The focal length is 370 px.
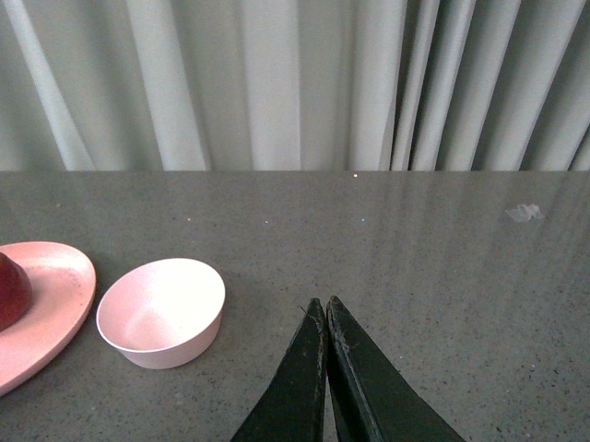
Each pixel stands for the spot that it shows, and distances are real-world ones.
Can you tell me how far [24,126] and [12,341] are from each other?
0.507 meters

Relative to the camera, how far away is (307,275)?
0.452 m

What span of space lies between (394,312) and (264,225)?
0.234 meters

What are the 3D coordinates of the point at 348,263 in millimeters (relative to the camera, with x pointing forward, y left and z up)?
(470, -67, -49)

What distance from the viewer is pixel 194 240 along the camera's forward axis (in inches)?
20.33

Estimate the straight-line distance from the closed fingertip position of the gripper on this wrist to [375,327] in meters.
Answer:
0.304

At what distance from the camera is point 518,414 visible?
304 mm

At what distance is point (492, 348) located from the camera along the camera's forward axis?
35.9 centimetres

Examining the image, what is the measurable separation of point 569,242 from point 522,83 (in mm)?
266

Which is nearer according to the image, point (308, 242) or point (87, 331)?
point (87, 331)

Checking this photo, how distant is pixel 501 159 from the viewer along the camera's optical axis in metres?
0.671

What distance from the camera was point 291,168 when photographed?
0.680 meters

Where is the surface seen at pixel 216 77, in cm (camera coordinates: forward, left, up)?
(62.9, 13.6, 25.4)

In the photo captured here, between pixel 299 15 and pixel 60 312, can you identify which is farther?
pixel 299 15

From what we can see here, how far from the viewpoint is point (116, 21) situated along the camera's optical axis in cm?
58.6

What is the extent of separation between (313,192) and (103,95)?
40.6cm

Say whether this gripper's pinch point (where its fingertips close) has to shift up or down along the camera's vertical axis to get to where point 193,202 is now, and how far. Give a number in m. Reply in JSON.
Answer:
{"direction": "up", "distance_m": 0.061}

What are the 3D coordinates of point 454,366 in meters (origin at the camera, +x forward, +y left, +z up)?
(0.344, -0.151, -0.133)

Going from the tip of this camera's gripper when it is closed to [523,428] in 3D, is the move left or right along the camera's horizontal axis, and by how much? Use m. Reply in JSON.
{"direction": "right", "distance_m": 0.177}

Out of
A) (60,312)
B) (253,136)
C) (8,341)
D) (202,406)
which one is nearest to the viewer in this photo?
(202,406)

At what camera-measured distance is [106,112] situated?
2.147 ft

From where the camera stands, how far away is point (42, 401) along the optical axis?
0.317m

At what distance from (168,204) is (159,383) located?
33.4cm

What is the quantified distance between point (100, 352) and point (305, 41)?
0.495m

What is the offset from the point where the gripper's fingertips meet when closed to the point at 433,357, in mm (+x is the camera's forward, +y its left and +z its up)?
(251, -126, -105)

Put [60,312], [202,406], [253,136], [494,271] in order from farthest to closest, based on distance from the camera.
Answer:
[253,136] → [494,271] → [60,312] → [202,406]

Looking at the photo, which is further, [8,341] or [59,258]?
[59,258]
